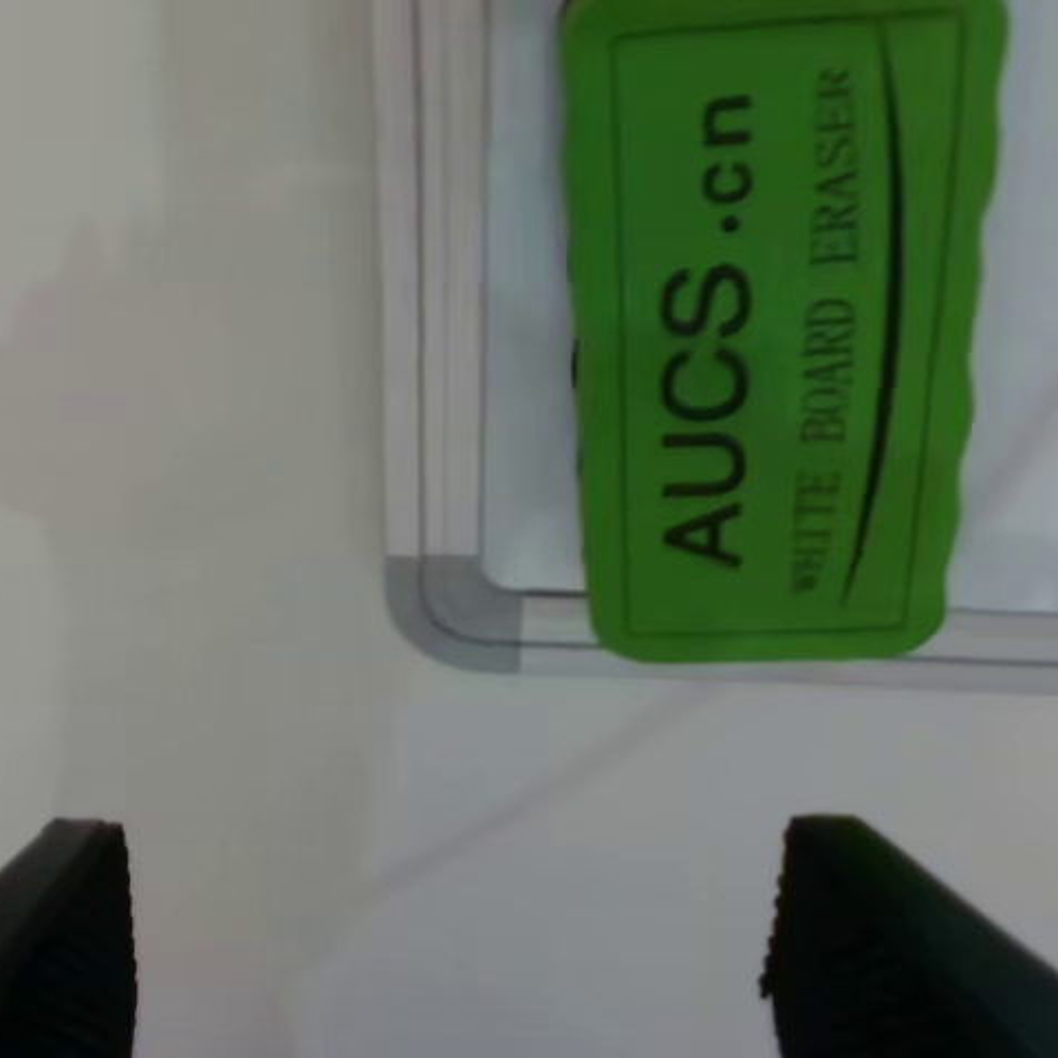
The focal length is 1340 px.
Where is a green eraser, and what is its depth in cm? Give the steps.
Location: (783, 159)
Opposite edges: (578, 331), (970, 331)
Apparent size = 970 - 578 = 392 px
True size ≈ 5.6 cm
Depth = focal length * true size / apparent size = 1340 * 5.6 / 392 = 19.1 cm
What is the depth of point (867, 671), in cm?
25.4
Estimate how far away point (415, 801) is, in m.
0.281
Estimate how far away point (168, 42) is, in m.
0.204
